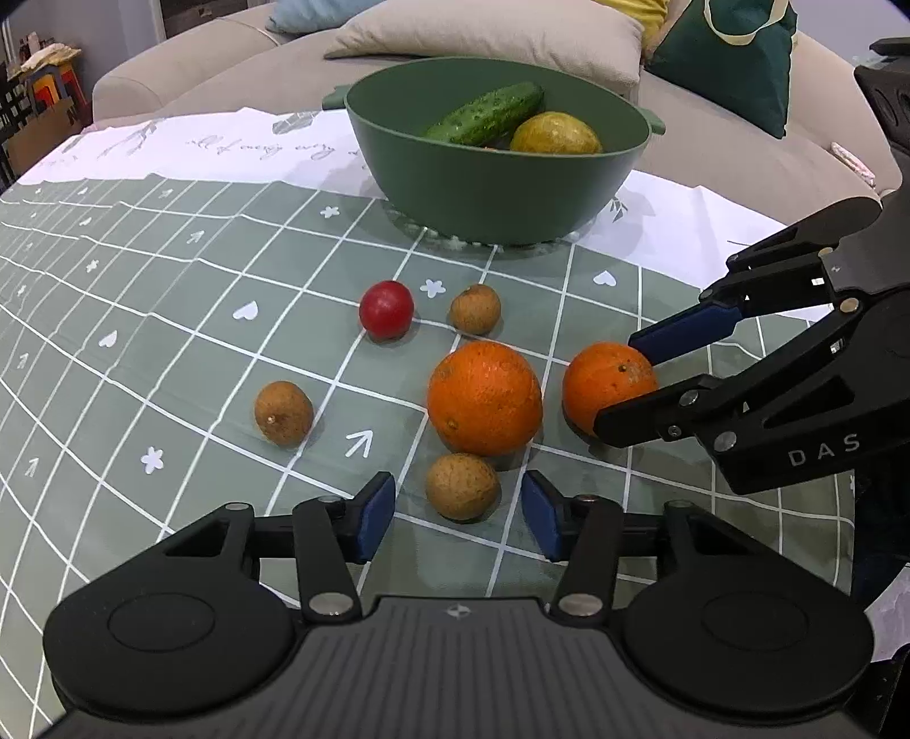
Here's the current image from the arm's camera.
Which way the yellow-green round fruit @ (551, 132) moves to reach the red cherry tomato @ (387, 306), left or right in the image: left.
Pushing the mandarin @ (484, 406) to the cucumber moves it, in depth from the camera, farther
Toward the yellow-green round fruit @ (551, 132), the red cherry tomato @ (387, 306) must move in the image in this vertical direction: up.
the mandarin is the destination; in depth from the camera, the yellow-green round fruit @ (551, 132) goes closer
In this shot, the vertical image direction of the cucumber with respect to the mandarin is up.
